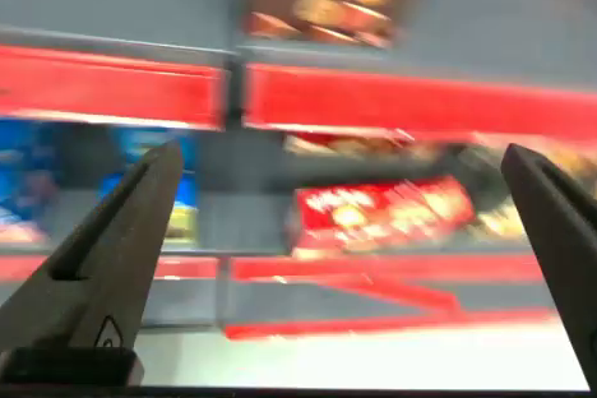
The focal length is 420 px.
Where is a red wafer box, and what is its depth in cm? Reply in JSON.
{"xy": [359, 218], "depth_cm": 52.5}
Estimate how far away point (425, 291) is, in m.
0.881
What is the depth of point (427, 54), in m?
0.262
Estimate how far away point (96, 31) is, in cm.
22.4
